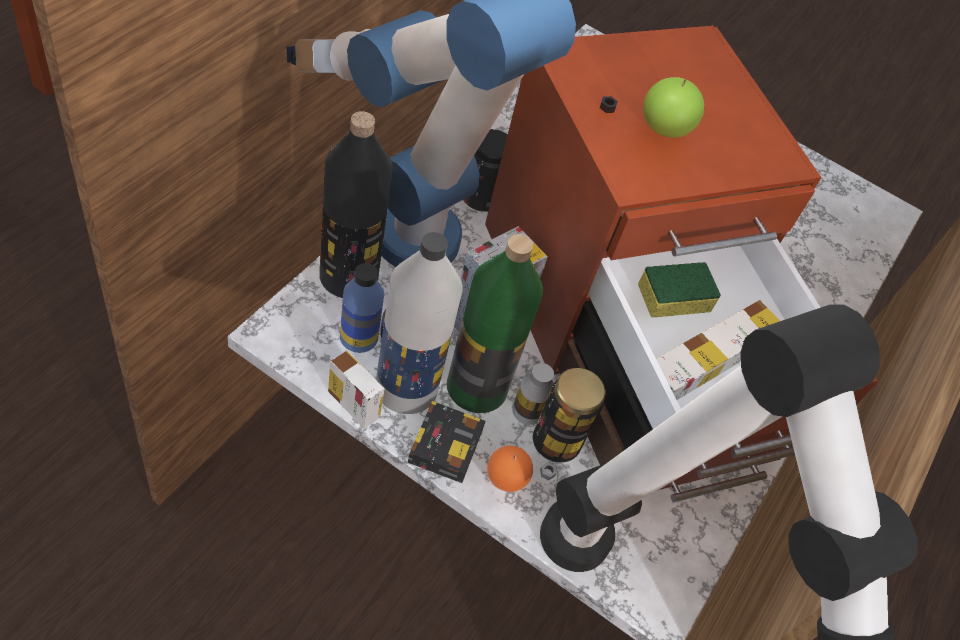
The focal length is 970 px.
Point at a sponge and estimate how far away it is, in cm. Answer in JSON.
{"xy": [678, 289], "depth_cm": 124.0}
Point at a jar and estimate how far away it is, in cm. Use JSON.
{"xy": [569, 414], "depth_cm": 122.1}
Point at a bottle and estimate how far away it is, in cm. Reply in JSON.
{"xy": [361, 310], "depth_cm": 129.2}
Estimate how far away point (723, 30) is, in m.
3.44
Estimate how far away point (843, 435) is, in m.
0.76
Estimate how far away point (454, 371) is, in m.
1.31
